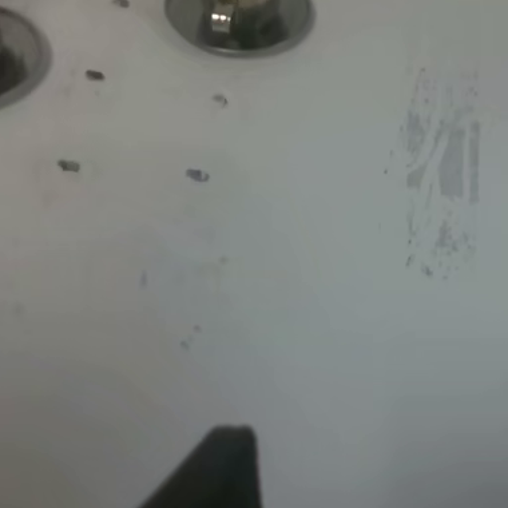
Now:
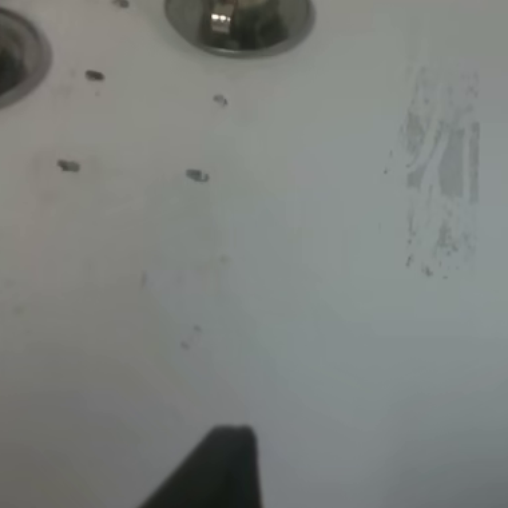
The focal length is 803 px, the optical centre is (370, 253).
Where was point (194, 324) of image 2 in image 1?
[193, 324]
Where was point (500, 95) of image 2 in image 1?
[501, 95]
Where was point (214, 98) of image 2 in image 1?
[214, 97]
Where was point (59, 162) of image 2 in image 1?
[59, 162]
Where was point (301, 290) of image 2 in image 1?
[300, 291]
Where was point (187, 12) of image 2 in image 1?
[188, 12]
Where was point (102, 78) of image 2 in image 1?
[102, 77]
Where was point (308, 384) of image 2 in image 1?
[307, 384]
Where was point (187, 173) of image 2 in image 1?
[187, 172]
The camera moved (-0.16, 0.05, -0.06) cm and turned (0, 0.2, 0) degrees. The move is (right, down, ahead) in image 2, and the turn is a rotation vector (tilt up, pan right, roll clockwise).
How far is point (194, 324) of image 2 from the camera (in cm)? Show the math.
Same point in image 1: (193, 324)
Lens distortion: small
With the camera's turn undone = (193, 324) rotated by (0, -0.2, 0) degrees = (190, 324)
Parallax in x = 190 - 194 = -4 px, too small to triangulate
Depth ~ 42.3 cm
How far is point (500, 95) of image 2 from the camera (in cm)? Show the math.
Same point in image 1: (501, 95)
Lens distortion: small
With the camera's turn undone = (501, 95) rotated by (0, -0.2, 0) degrees = (498, 95)
Parallax in x = 498 - 500 = -2 px, too small to triangulate
Depth ~ 55.0 cm
